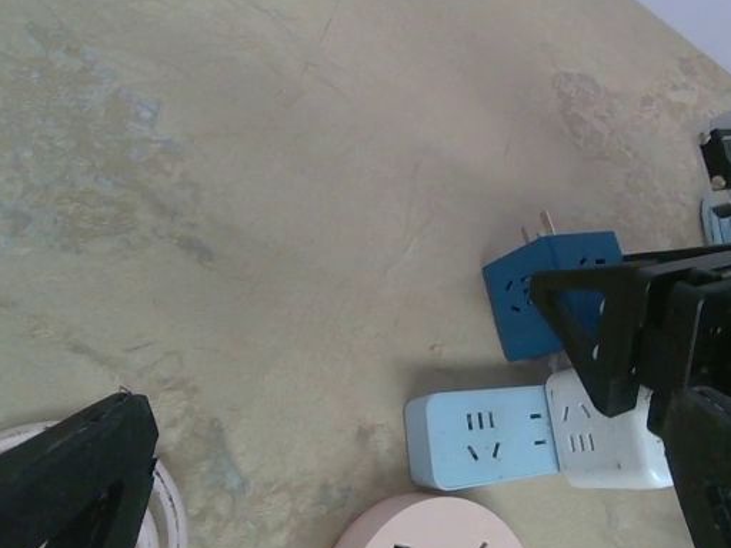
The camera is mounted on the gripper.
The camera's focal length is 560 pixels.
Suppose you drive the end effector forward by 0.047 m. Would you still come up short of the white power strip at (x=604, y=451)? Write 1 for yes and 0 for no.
1
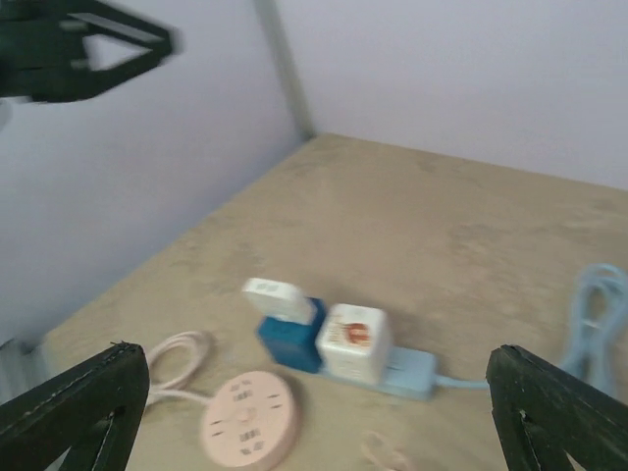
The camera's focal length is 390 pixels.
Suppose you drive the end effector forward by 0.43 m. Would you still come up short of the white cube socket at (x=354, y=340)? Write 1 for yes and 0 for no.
0
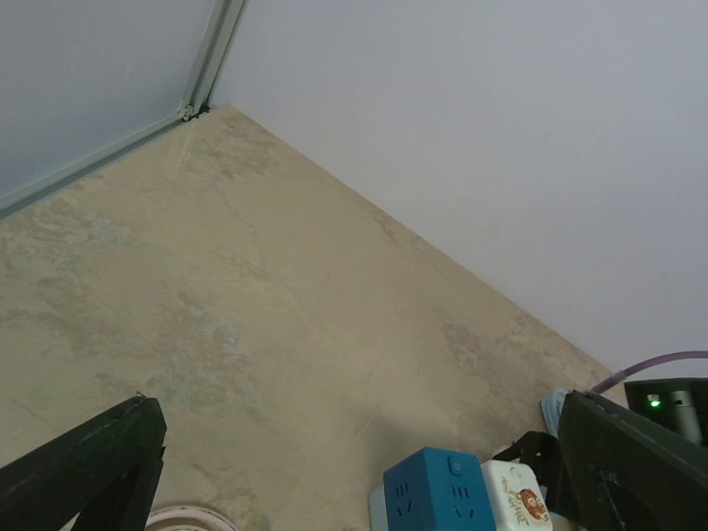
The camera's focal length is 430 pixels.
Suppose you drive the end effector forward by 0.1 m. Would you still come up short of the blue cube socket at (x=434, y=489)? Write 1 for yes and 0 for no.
1
